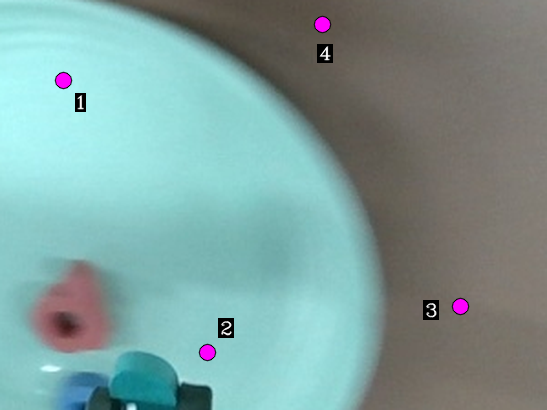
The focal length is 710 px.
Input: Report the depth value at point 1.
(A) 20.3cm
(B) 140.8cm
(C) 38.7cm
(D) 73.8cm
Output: A
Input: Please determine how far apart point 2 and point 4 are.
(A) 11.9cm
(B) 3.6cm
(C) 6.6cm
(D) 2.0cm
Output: A
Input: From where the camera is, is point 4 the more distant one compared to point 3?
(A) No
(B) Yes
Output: A
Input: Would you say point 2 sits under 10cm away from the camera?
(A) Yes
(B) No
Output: B
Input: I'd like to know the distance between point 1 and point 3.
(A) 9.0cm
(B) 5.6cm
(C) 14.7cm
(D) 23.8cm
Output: C
